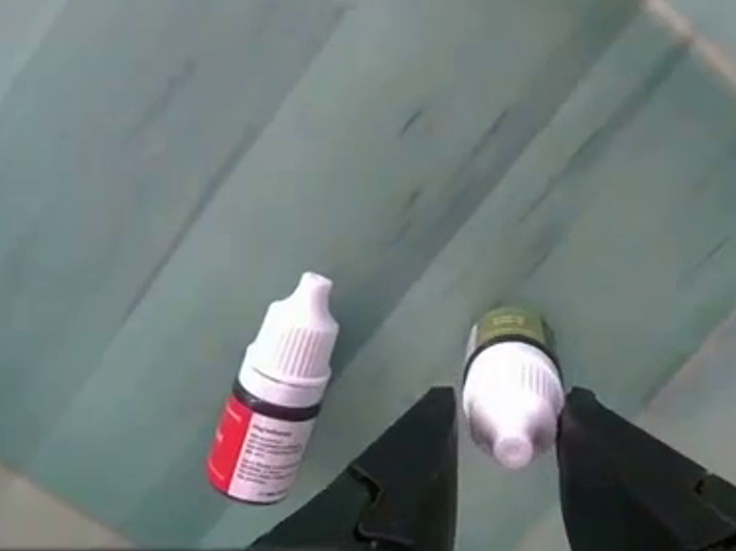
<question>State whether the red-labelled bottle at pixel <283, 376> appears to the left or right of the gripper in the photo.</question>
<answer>Left</answer>
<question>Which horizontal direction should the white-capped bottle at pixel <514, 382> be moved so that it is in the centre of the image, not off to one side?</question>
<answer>Left</answer>
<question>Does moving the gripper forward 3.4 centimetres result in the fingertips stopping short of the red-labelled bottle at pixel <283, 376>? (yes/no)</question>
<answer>No</answer>
